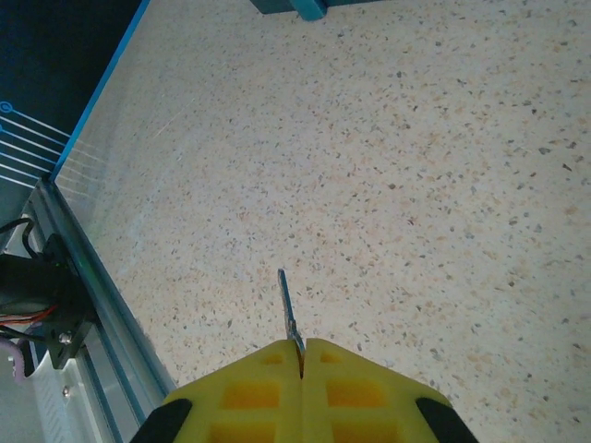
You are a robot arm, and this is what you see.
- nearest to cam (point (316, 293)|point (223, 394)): Point (223, 394).
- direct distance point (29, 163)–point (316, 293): 0.65 m.
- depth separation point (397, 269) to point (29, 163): 0.44 m.
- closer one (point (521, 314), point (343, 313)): Point (521, 314).
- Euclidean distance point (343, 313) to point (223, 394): 0.13 m.
